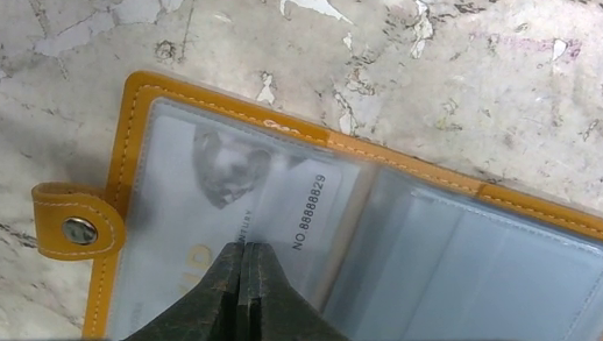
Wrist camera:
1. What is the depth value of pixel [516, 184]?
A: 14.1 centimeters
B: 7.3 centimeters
A
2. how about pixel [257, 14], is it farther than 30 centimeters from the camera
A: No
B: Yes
A
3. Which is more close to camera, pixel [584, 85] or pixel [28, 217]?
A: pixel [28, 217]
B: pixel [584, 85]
B
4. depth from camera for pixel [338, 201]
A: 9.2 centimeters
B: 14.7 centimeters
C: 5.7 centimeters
B
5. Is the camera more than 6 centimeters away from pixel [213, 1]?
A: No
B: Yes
B
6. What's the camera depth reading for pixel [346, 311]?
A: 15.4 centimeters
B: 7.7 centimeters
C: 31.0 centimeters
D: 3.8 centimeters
A
